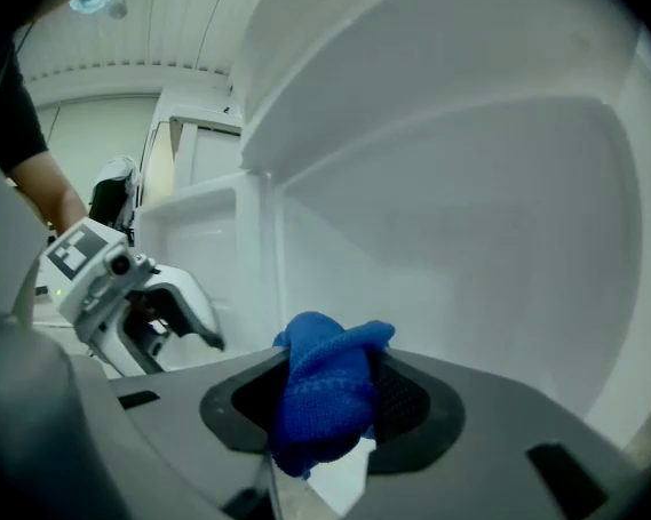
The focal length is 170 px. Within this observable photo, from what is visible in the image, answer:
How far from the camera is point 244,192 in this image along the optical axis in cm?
18.1

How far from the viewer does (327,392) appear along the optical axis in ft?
0.208

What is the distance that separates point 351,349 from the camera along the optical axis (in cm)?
8.4

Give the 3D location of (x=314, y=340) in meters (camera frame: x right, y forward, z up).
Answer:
(-0.006, 0.091, -0.045)

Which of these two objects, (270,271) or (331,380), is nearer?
(331,380)

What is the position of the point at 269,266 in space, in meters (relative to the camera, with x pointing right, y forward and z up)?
(-0.062, 0.185, -0.007)

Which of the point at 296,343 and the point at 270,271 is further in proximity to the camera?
the point at 270,271

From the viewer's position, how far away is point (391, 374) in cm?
6.9

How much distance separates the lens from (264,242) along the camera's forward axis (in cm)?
18.3

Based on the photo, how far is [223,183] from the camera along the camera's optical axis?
18.6 cm

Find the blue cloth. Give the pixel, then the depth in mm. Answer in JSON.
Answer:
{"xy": [327, 386], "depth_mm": 64}

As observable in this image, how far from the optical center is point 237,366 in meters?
0.071

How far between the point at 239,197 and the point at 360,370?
8.01 inches

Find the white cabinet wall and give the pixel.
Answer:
(451, 228)

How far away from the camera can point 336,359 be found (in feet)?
0.256

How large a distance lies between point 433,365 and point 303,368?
6.2 centimetres

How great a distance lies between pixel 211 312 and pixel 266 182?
143 mm

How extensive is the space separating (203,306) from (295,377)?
0.104m

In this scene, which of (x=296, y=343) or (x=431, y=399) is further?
(x=296, y=343)
